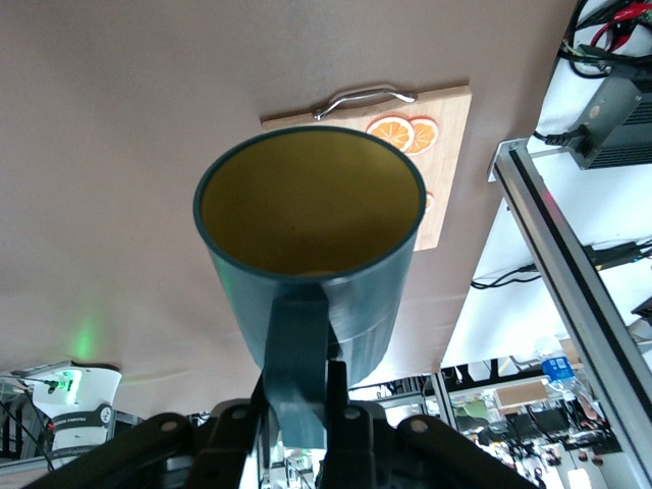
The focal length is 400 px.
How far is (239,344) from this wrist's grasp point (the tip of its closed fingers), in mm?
920

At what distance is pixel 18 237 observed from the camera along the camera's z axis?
1.824 feet

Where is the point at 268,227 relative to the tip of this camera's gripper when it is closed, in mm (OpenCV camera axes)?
(-18, -72, 19)

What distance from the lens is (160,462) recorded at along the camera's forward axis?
0.337 feet

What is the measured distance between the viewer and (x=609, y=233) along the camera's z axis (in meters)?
0.811

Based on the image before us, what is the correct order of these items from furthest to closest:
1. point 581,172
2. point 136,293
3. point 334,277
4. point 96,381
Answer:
1. point 96,381
2. point 136,293
3. point 581,172
4. point 334,277

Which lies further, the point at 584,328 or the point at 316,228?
the point at 584,328

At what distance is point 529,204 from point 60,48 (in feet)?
1.723

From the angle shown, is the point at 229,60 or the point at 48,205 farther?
the point at 48,205

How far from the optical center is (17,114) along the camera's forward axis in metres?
0.398

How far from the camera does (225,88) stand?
40.7 cm

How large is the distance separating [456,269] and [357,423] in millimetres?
766

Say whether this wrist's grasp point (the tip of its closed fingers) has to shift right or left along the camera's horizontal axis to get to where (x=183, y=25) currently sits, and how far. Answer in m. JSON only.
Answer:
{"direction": "left", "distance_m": 0.120}

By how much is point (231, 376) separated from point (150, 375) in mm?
245

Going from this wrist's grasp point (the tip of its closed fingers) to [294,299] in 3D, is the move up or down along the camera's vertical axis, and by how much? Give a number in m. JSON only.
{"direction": "up", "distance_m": 0.047}

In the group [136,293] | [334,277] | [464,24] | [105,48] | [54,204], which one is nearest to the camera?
[334,277]

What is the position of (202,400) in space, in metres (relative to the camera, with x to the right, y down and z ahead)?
(-0.476, 0.570, 1.474)

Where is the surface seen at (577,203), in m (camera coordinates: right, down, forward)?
(0.439, -0.081, 0.693)

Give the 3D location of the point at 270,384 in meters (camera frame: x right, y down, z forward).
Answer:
(-0.017, 0.039, 0.113)

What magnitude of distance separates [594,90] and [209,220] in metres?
0.542

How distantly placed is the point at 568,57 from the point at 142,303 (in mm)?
783

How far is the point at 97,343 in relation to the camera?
0.901m

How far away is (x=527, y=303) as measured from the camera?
3.533 ft

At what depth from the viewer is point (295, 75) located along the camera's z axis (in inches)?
16.01

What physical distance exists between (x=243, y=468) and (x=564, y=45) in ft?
1.693

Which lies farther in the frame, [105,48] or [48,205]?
[48,205]

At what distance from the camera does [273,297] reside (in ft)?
0.392
